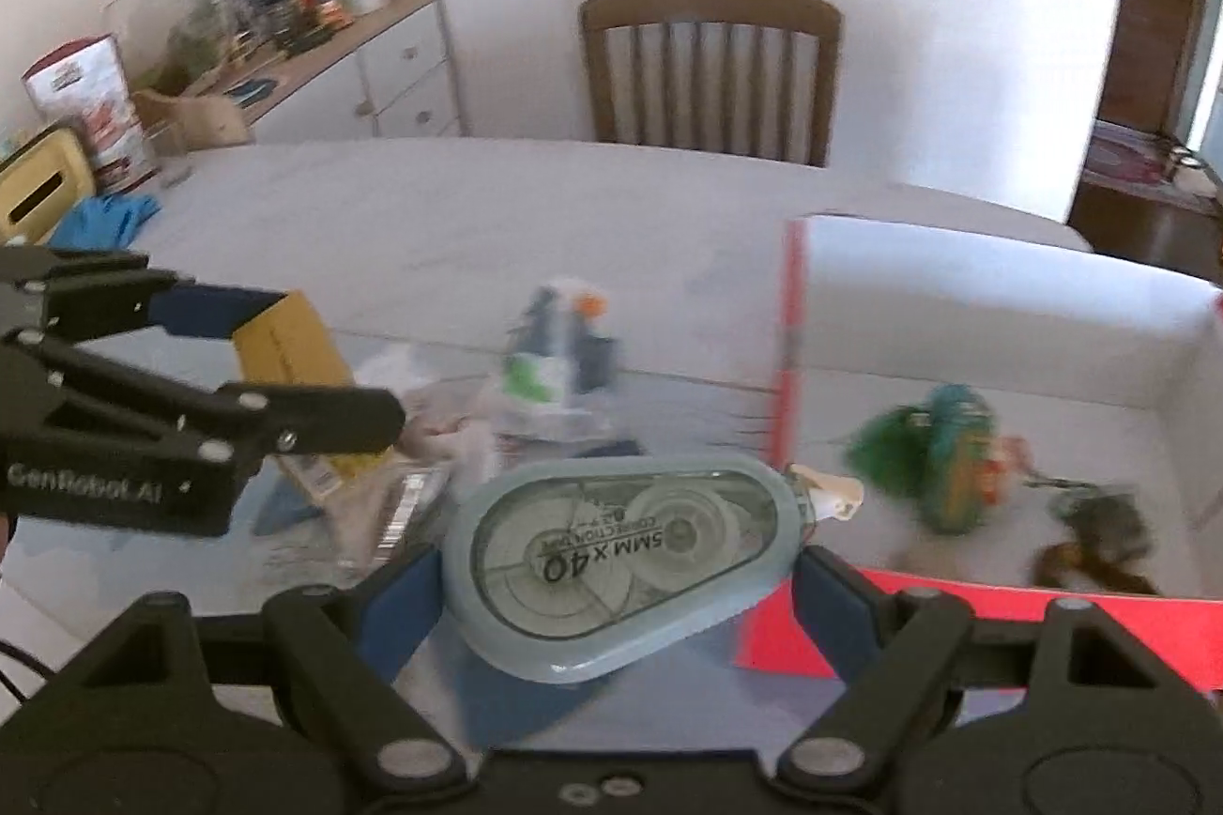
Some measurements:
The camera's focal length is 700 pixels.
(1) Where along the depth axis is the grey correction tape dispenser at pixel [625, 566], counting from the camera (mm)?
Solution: Estimated at 136 millimetres.
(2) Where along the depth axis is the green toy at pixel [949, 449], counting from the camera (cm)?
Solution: 33.3 centimetres or so.
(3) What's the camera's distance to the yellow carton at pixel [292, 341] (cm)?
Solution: It's 19.9 centimetres away.
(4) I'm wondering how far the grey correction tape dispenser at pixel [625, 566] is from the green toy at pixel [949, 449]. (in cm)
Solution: Somewhere around 25.9 centimetres.
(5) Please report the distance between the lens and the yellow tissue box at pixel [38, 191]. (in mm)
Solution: The depth is 631 millimetres.
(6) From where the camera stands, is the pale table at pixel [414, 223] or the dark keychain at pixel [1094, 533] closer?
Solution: The dark keychain sits closer.
